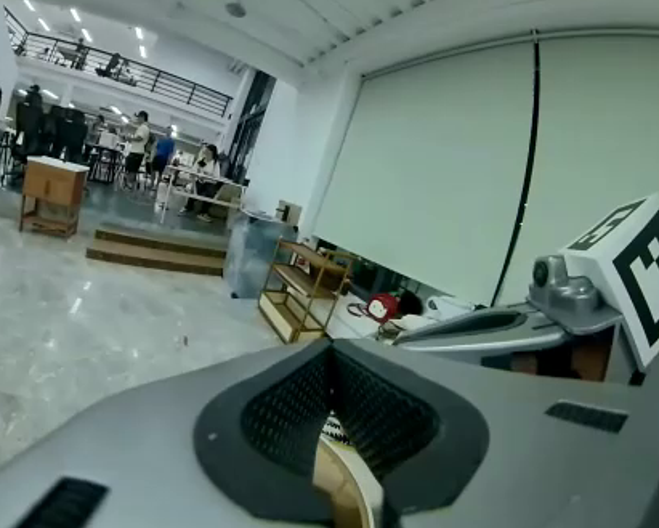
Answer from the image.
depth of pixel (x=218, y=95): 411.5 centimeters
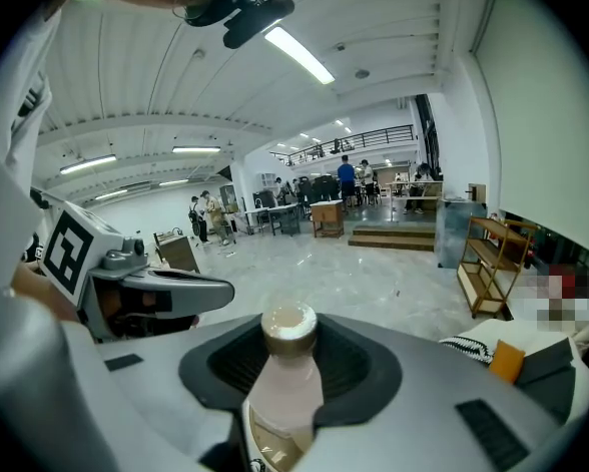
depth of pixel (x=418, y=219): 245.3 centimeters
